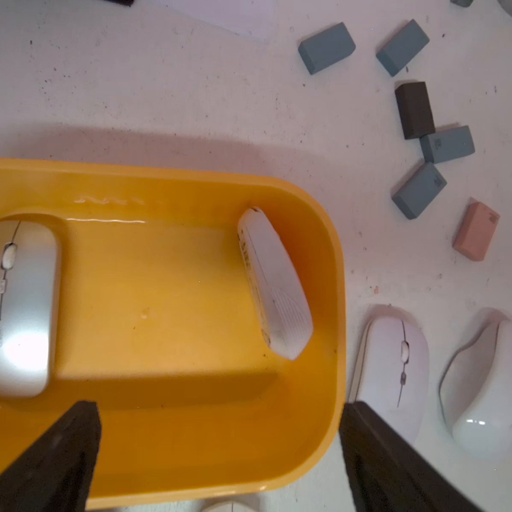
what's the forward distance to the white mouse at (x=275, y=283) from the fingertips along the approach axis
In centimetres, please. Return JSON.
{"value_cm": 8.7}
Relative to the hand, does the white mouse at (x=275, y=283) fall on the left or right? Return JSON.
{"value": "right"}
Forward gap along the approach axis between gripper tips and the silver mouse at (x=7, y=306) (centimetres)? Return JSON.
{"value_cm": 8.6}
